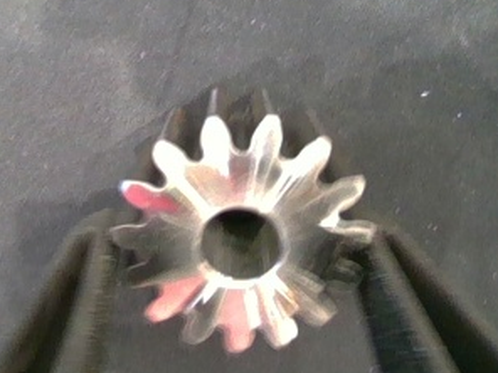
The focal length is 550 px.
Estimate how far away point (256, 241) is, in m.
0.105
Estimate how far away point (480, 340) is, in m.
0.083
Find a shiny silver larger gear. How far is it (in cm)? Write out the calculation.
Pixel: (246, 194)
Opposite edges: (151, 156), (334, 307)
Apparent size = sqrt((334 - 151)^2 + (307 - 156)^2) = 237 px
Physical size: about 4.6 cm
Distance from the camera = focal length * physical size / apparent size = 550 * 4.6 / 237 = 10.7 cm
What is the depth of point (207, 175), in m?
0.097
